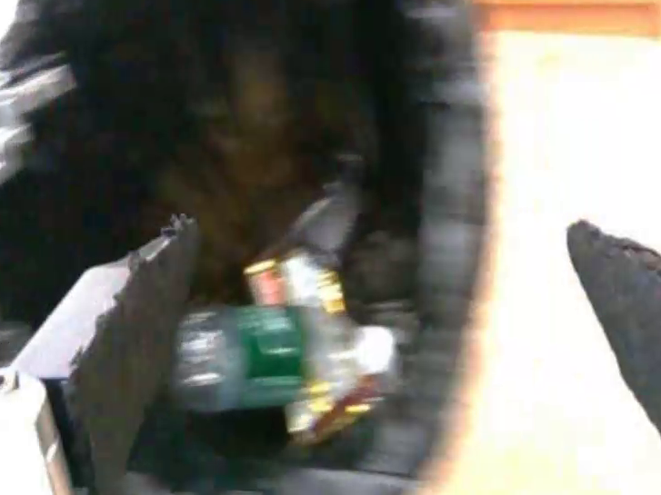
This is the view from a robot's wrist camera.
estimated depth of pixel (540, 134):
29.3in
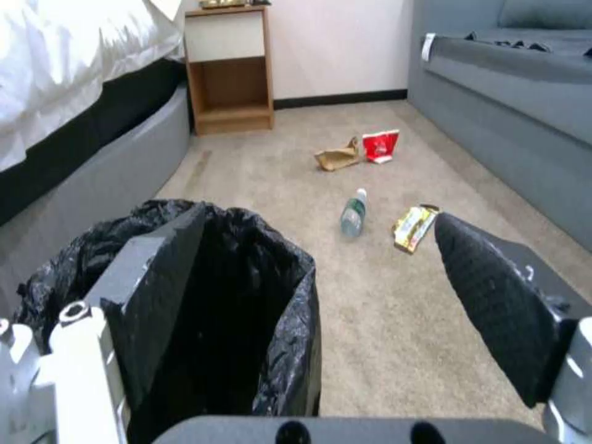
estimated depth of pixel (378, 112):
67.1in
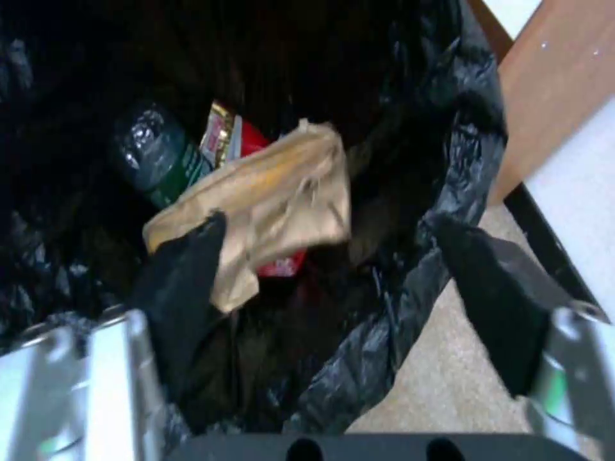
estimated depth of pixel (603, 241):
22.5in
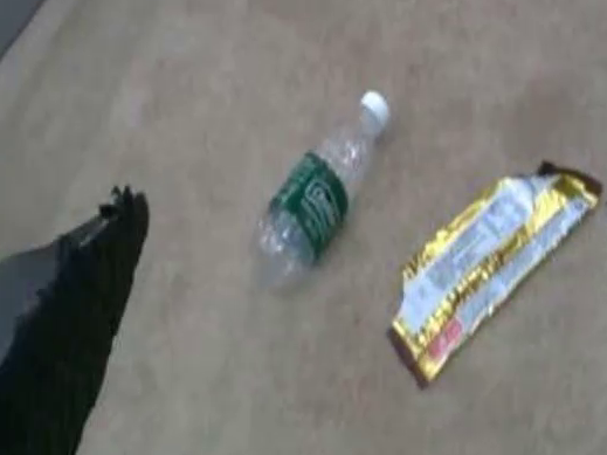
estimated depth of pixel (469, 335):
18.2in
